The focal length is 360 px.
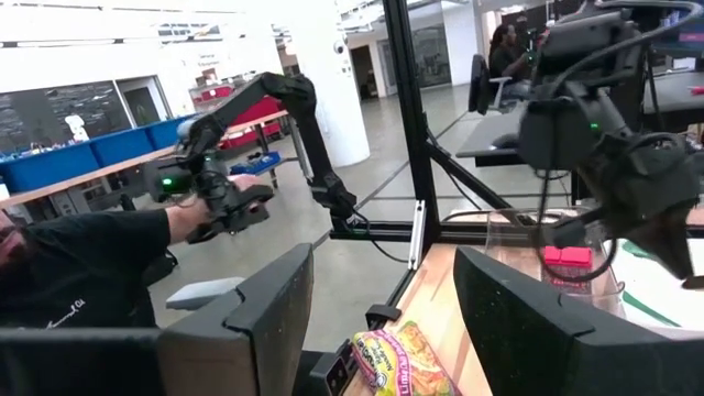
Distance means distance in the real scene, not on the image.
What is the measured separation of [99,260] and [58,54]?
4552mm

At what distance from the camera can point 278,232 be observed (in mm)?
3214

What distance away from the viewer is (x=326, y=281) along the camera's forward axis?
2310 millimetres

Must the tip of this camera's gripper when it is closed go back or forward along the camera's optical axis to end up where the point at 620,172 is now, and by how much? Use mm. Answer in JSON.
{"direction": "forward", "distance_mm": 217}

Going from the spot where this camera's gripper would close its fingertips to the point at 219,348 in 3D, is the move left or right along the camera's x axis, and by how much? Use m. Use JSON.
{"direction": "left", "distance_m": 0.029}

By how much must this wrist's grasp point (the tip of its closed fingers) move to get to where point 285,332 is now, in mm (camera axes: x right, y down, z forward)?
(-25, 10, -32)

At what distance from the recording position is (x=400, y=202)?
3124 millimetres

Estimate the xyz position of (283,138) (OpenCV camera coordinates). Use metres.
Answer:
(-1.004, -0.894, 5.188)

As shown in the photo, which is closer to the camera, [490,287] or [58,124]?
[490,287]

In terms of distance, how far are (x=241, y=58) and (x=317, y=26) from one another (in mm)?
1885

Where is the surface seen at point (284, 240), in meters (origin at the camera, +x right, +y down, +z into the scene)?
(-0.574, 0.344, 3.015)

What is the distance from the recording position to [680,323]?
428 mm

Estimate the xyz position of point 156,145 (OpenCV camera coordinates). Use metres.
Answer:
(-1.403, -0.386, 2.547)

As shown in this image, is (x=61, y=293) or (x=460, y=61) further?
(x=460, y=61)

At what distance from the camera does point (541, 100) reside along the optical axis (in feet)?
1.02

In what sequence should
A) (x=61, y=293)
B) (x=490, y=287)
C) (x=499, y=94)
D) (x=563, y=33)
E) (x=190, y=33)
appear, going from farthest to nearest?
1. (x=190, y=33)
2. (x=499, y=94)
3. (x=61, y=293)
4. (x=563, y=33)
5. (x=490, y=287)

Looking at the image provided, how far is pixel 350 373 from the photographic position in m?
0.50

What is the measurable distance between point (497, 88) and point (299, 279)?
3.96 m

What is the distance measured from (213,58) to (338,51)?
215.3 cm

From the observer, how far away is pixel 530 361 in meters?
0.07

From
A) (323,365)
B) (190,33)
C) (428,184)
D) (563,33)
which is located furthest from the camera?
(190,33)

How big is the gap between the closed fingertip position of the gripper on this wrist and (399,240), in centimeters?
76.2

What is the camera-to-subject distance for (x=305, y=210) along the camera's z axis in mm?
3586

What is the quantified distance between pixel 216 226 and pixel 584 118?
2.040 feet

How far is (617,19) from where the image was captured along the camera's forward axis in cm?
32.2

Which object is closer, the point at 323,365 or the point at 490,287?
the point at 490,287

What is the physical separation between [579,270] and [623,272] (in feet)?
0.29
